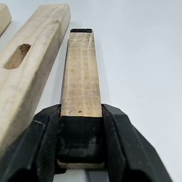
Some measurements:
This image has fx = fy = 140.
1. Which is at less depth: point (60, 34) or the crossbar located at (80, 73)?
crossbar located at (80, 73)
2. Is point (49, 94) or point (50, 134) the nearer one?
point (50, 134)
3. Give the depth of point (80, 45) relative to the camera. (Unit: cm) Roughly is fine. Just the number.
14
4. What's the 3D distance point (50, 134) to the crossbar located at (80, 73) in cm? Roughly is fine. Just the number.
6
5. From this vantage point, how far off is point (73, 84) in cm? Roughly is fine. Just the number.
10
